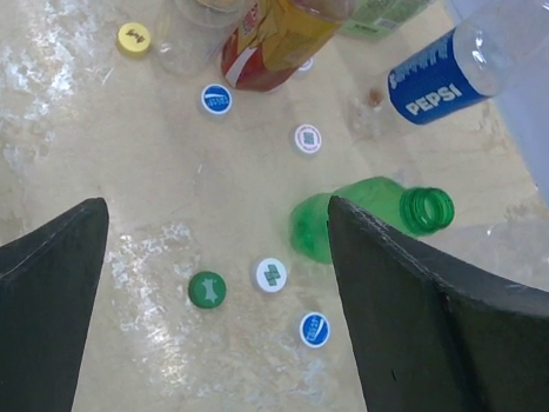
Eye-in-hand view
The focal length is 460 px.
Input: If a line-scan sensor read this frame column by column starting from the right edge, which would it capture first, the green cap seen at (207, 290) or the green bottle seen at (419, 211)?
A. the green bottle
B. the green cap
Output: A
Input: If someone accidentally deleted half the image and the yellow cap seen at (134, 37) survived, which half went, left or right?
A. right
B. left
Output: A
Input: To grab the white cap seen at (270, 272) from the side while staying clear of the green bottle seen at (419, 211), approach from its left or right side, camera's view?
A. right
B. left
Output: B
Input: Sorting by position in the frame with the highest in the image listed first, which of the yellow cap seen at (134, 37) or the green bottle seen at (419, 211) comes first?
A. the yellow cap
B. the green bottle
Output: A
